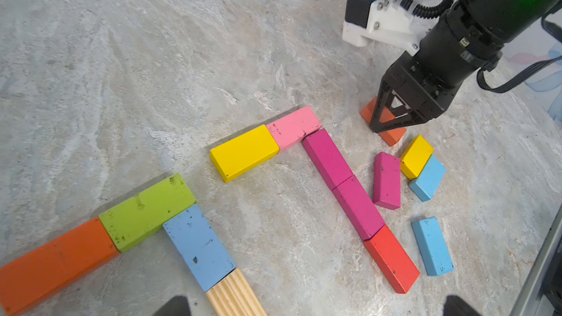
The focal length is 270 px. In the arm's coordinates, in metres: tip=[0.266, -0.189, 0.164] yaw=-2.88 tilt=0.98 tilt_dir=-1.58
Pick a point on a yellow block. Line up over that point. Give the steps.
Yellow block: pixel (250, 148)
Spot straight below the gripper: (256, 300)
Error right in the picture ≈ -0.017 m
Error up in the picture ≈ 0.119 m
Picture right, in the arm's axes = (cos(yaw), sin(yaw)) = (cos(-2.88), sin(-2.88)) = (-0.966, -0.259)
Picture up, in the arm's axes = (-sin(yaw), cos(yaw)) = (0.259, -0.966)
Move = error right · picture right + error up · picture up = -0.017 · (-0.966, -0.259) + 0.119 · (0.259, -0.966) = (0.047, -0.111) m
Goal = tip + move = (0.266, -0.189) + (0.047, -0.111) = (0.313, -0.300) m
Distance to move = √(0.047² + (-0.111)²) = 0.121 m
Lined up to begin with (within 0.02 m)? 0.121 ≥ 0.02, so no
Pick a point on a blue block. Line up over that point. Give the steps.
Blue block: pixel (200, 247)
Spot straight below the gripper: (256, 300)
Error right in the picture ≈ -0.046 m
Error up in the picture ≈ 0.035 m
Picture right, in the arm's axes = (cos(yaw), sin(yaw)) = (cos(-2.88), sin(-2.88)) = (-0.966, -0.259)
Picture up, in the arm's axes = (-sin(yaw), cos(yaw)) = (0.259, -0.966)
Move = error right · picture right + error up · picture up = -0.046 · (-0.966, -0.259) + 0.035 · (0.259, -0.966) = (0.054, -0.022) m
Goal = tip + move = (0.266, -0.189) + (0.054, -0.022) = (0.320, -0.211) m
Distance to move = √(0.054² + (-0.022)²) = 0.058 m
Lined up to begin with (within 0.02 m)? 0.058 ≥ 0.02, so no
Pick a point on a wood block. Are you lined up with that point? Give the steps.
Wood block: pixel (55, 265)
Spot straight below the gripper: (256, 300)
Error right in the picture ≈ -0.130 m
Error up in the picture ≈ 0.020 m
Picture right, in the arm's axes = (cos(yaw), sin(yaw)) = (cos(-2.88), sin(-2.88)) = (-0.966, -0.259)
Picture up, in the arm's axes = (-sin(yaw), cos(yaw)) = (0.259, -0.966)
Move = error right · picture right + error up · picture up = -0.130 · (-0.966, -0.259) + 0.020 · (0.259, -0.966) = (0.131, 0.014) m
Goal = tip + move = (0.266, -0.189) + (0.131, 0.014) = (0.397, -0.175) m
Distance to move = √(0.131² + 0.014²) = 0.132 m
Lined up (within 0.02 m)? 0.132 ≥ 0.02, so no
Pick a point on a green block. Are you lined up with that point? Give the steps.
Green block: pixel (137, 217)
Spot straight below the gripper: (256, 300)
Error right in the picture ≈ -0.093 m
Error up in the picture ≈ 0.052 m
Picture right, in the arm's axes = (cos(yaw), sin(yaw)) = (cos(-2.88), sin(-2.88)) = (-0.966, -0.259)
Picture up, in the arm's axes = (-sin(yaw), cos(yaw)) = (0.259, -0.966)
Move = error right · picture right + error up · picture up = -0.093 · (-0.966, -0.259) + 0.052 · (0.259, -0.966) = (0.103, -0.026) m
Goal = tip + move = (0.266, -0.189) + (0.103, -0.026) = (0.369, -0.215) m
Distance to move = √(0.103² + (-0.026)²) = 0.106 m
Lined up (within 0.02 m)? 0.106 ≥ 0.02, so no
